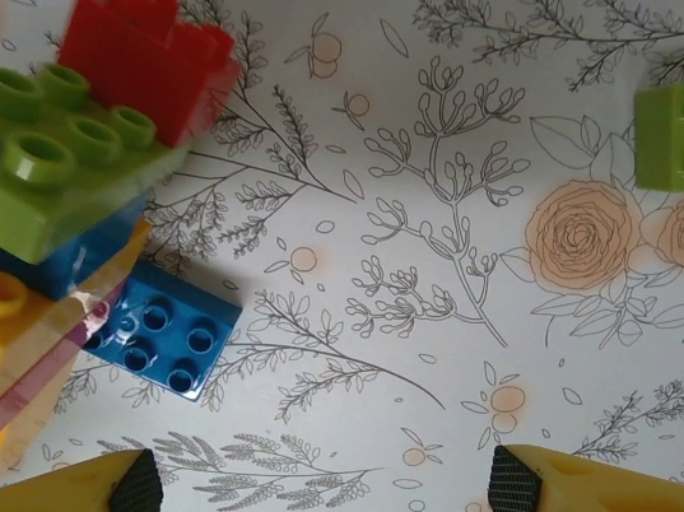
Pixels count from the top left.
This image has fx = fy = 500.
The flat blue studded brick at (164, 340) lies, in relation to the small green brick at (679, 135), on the left side of it in the image.
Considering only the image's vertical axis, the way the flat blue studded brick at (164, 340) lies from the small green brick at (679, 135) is down.
